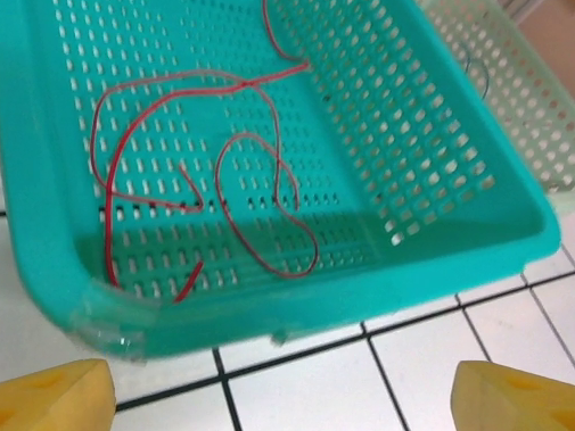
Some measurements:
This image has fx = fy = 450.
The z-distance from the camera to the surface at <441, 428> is 27.0 cm.
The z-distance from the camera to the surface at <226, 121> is 31.1 cm.
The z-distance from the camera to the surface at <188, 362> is 21.6 cm.
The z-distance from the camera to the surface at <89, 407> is 8.3 cm.
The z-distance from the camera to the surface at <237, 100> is 32.9 cm.
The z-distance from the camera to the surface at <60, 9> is 29.1 cm.
